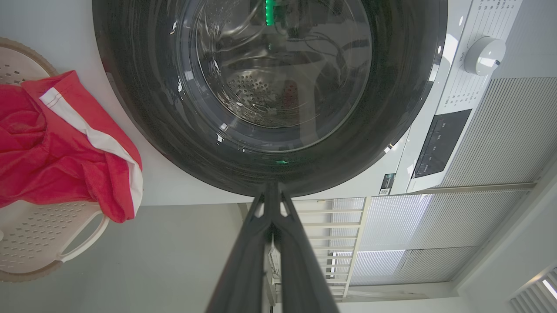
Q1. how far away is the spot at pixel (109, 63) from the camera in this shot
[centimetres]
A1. 29.9 cm or so.

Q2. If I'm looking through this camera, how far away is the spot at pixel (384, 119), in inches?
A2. The depth is 13.8 in.

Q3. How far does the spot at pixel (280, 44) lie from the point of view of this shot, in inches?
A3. 13.9 in.

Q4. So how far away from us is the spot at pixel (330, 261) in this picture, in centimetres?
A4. 240.8 cm from the camera.

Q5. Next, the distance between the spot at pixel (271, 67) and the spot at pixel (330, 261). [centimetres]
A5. ~245.4 cm

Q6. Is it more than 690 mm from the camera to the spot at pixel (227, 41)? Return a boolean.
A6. false

